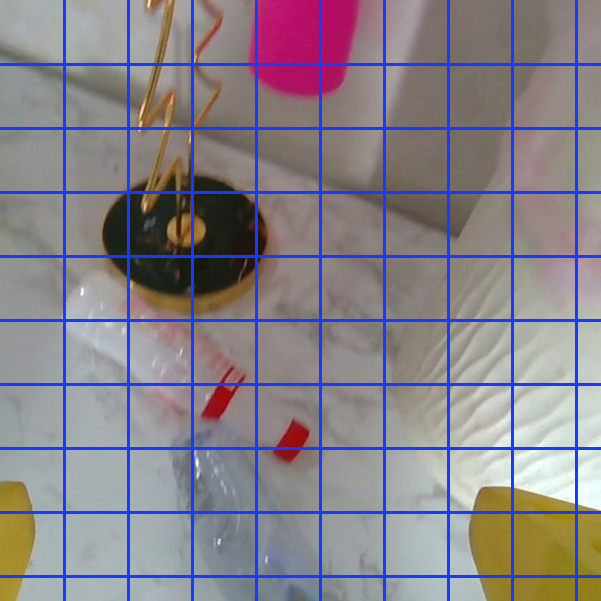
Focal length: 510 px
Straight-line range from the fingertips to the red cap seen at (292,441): 28.1 centimeters.
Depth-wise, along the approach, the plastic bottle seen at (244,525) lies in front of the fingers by 16.2 centimeters.
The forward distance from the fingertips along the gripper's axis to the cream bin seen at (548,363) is 13.9 centimeters.
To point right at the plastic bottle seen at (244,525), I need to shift 0.6 centimeters left and 17.8 centimeters down.
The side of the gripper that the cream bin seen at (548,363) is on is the right.
